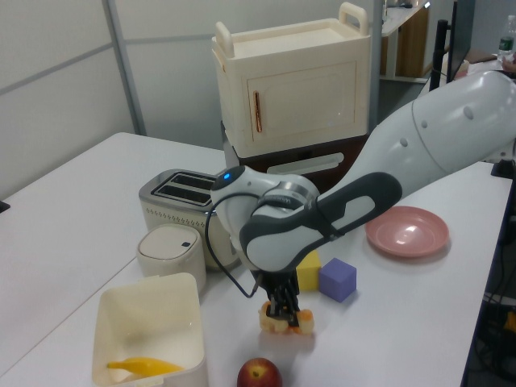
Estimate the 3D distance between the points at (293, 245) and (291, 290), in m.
0.280
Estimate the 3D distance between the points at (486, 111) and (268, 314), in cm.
51.8
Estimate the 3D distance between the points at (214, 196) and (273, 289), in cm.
21.8
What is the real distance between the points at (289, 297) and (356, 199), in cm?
35.1
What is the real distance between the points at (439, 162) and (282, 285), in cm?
39.1
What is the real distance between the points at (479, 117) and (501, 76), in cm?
6.1
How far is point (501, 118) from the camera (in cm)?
56.6
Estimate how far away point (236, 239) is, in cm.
84.2
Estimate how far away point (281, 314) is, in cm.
90.0
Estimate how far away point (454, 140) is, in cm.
59.1
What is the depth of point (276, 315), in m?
0.894
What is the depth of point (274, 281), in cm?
88.6
